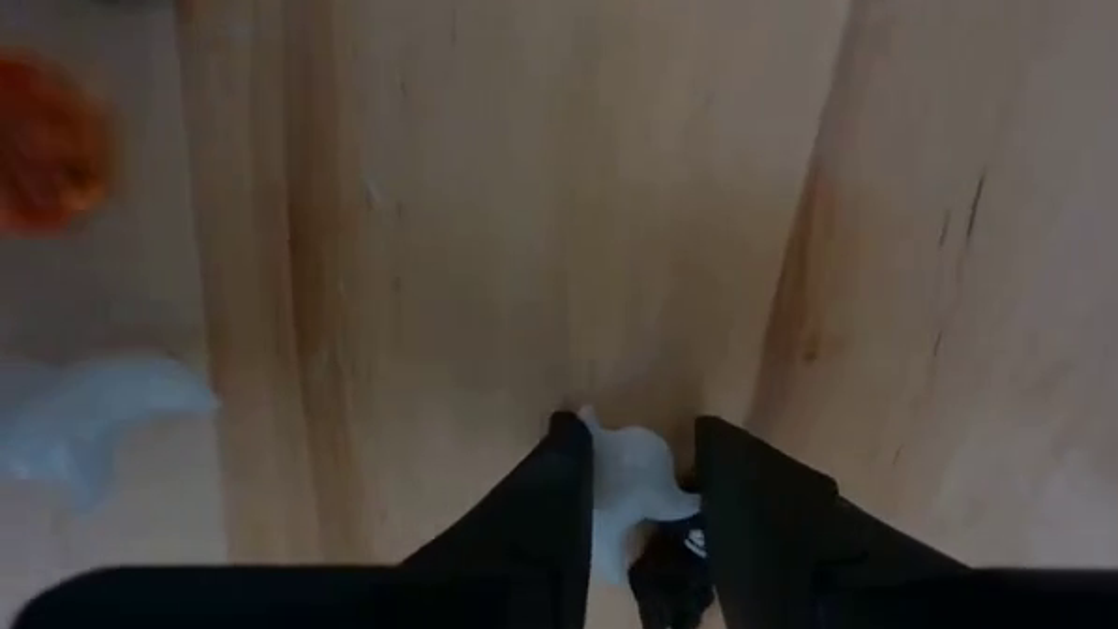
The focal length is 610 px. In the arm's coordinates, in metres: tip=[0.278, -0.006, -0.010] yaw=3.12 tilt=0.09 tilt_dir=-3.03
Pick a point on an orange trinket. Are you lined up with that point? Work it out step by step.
Orange trinket: at (47, 139)
Where the gripper would land: (660, 447)
Offset right in the picture ~ -0.084 m
Offset up in the picture ~ 0.053 m
Picture right, in the arm's axes = (cos(yaw), sin(yaw)) = (cos(3.12), sin(3.12)) = (-1.000, 0.022)
Picture up, in the arm's axes = (-sin(yaw), cos(yaw)) = (-0.022, -1.000)
Move = offset right * picture right + offset up * picture up = -0.084 * (-1.000, 0.022) + 0.053 * (-0.022, -1.000) = (0.083, -0.055) m
New position = tip + move = (0.278, -0.006) + (0.083, -0.055) = (0.361, -0.061) m
Distance to move = sqrt(0.083**2 + (-0.055)**2) = 0.100 m
Lined up (within 0.02 m)? 0.100 >= 0.02, so no
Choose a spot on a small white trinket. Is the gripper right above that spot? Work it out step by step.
Small white trinket: at (628, 474)
Where the gripper would land: (660, 447)
Offset right in the picture ~ -0.006 m
Offset up in the picture ~ -0.002 m
Picture right, in the arm's axes = (cos(yaw), sin(yaw)) = (cos(3.12), sin(3.12)) = (-1.000, 0.022)
Picture up, in the arm's axes = (-sin(yaw), cos(yaw)) = (-0.022, -1.000)
Move = offset right * picture right + offset up * picture up = -0.006 * (-1.000, 0.022) + (-0.002) * (-0.022, -1.000) = (0.006, 0.002) m
New position = tip + move = (0.278, -0.006) + (0.006, 0.002) = (0.284, -0.004) m
Distance to move = sqrt(0.006**2 + 0.002**2) = 0.006 m
Lined up (within 0.02 m)? 0.006 < 0.02, so yes
